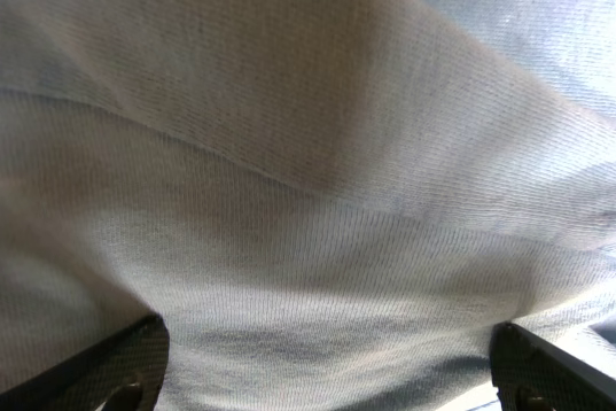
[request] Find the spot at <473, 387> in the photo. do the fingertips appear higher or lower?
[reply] Higher.
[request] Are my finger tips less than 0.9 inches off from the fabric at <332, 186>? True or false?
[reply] False.
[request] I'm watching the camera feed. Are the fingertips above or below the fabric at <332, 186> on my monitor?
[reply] Below.
